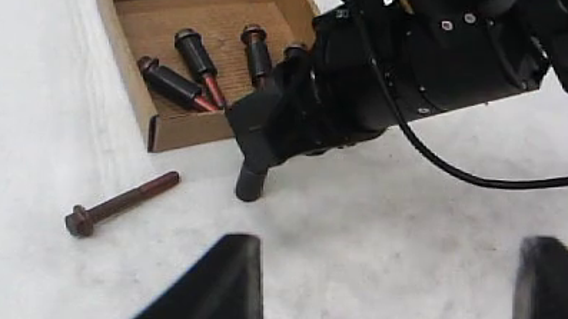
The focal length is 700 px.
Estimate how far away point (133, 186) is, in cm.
46.1
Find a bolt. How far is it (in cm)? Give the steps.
Pixel: (80, 223)
Edges: (68, 229), (154, 179)
Span in the image = √((154 − 68)² + (229 − 179)²) = 99 px
Real span ≈ 6.0 cm
Depth = focal length × real span ÷ span in the image = 700 × 6.0 ÷ 99 = 42.4 cm
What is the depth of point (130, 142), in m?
0.483
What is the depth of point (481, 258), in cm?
50.9
